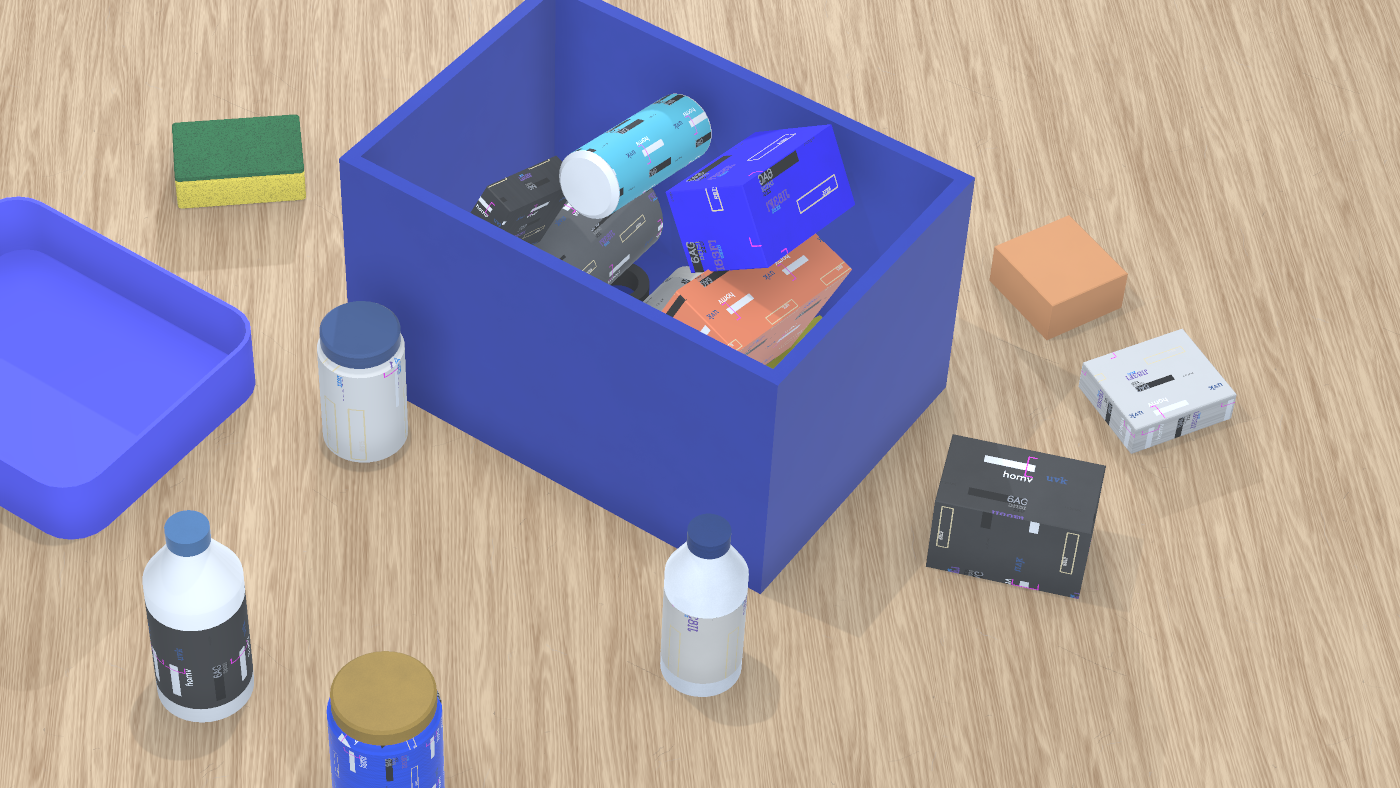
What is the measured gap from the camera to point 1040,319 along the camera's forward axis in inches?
97.18

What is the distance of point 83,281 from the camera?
8.109 ft

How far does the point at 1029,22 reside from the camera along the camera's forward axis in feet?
9.00

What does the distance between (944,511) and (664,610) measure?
0.740 ft

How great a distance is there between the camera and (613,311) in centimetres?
218.0

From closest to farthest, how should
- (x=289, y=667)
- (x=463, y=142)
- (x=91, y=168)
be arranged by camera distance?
(x=289, y=667) → (x=463, y=142) → (x=91, y=168)

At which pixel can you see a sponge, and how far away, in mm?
[238,161], 2526 mm

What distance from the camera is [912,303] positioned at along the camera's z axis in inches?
89.79

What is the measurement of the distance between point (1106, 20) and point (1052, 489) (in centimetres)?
63.5

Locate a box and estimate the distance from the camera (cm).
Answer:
(1015,516), 224.5 cm

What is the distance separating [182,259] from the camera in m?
2.50

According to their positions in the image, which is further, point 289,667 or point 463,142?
point 463,142

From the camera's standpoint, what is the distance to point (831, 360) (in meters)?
2.19

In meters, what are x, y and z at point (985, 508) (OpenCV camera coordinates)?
(0.205, 0.082, 2.249)

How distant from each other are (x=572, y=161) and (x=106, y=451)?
16.36 inches

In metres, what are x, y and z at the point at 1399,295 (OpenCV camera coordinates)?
(0.563, -0.079, 2.524)

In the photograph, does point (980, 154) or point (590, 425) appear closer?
point (590, 425)

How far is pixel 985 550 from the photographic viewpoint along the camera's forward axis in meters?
2.28

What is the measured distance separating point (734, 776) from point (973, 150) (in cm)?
68.6
